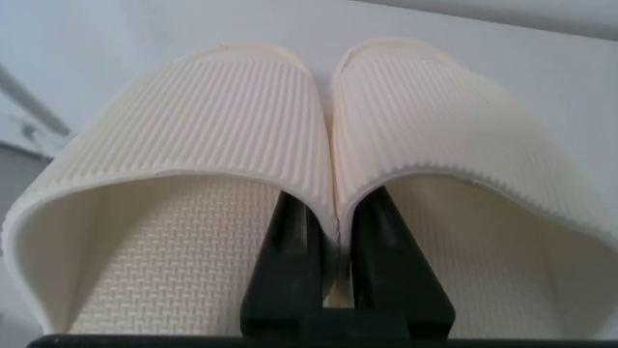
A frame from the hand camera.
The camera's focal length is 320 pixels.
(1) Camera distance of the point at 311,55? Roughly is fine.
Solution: 0.22 m
